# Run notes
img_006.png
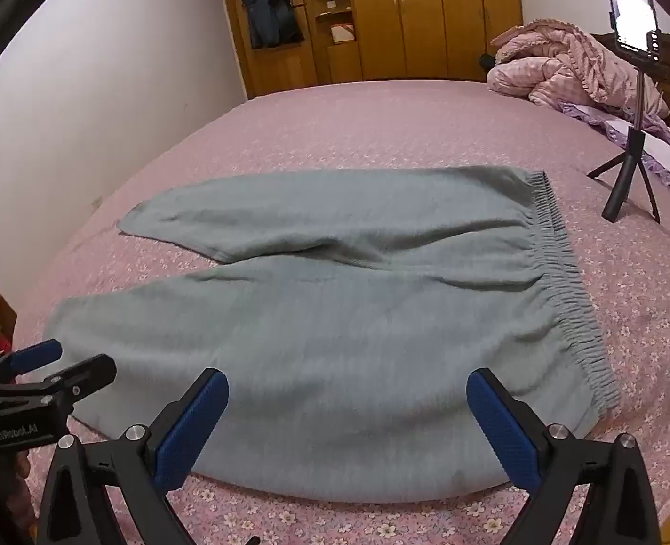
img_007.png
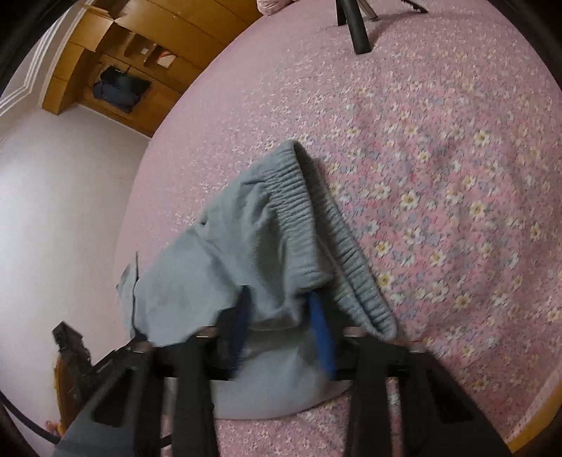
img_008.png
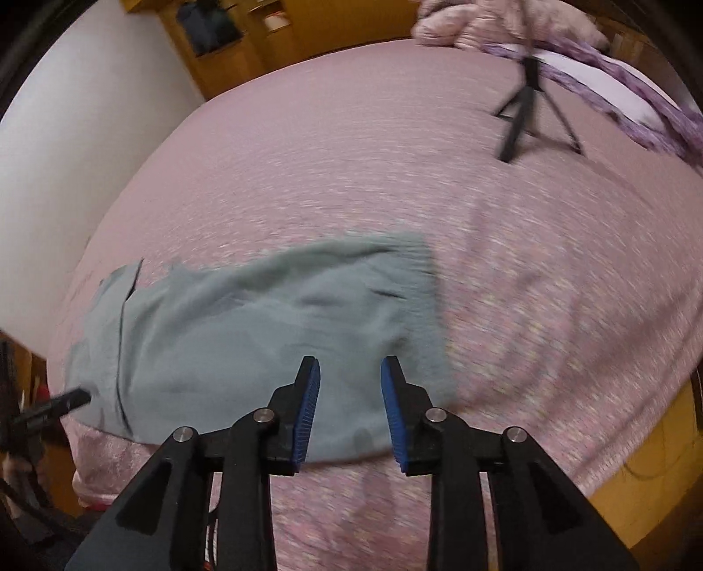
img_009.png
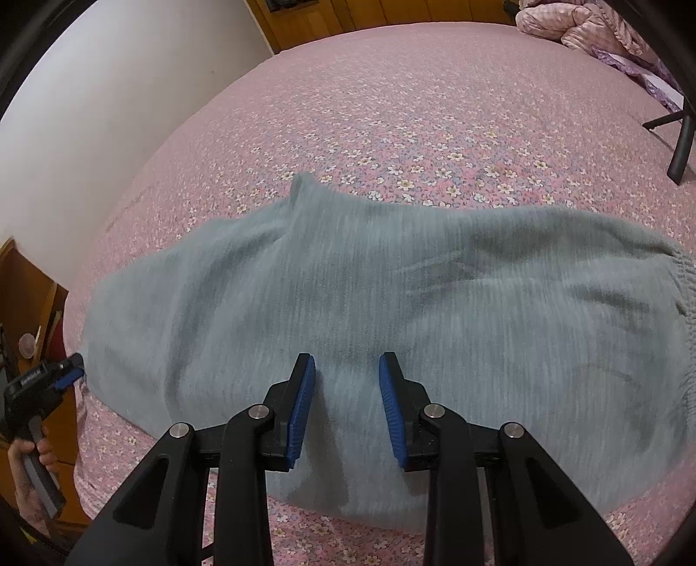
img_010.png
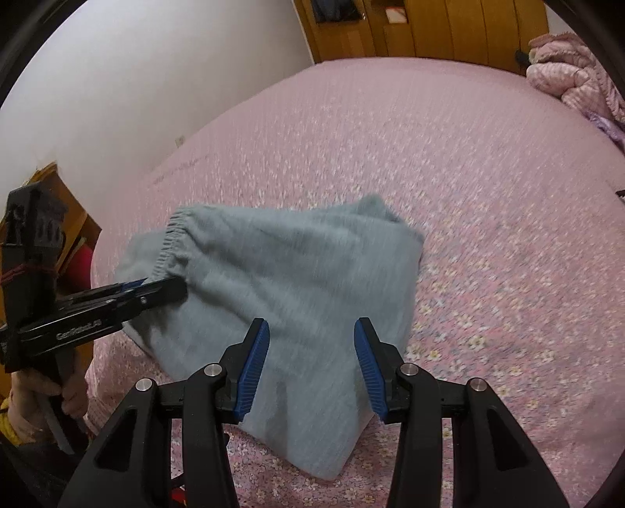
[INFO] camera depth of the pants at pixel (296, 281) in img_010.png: 17.9 cm.
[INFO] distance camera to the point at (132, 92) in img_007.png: 182.7 cm.
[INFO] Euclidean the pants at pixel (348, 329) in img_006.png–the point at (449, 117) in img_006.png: 58.1 cm.
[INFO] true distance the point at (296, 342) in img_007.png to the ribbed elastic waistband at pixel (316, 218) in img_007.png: 7.8 cm.
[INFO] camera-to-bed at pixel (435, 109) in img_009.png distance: 21.2 cm.
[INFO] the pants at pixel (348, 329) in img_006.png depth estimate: 19.6 cm.
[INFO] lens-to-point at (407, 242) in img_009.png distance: 13.4 cm.
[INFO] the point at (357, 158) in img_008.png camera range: 30.3 cm.
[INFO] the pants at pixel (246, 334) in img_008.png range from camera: 22.0 cm.
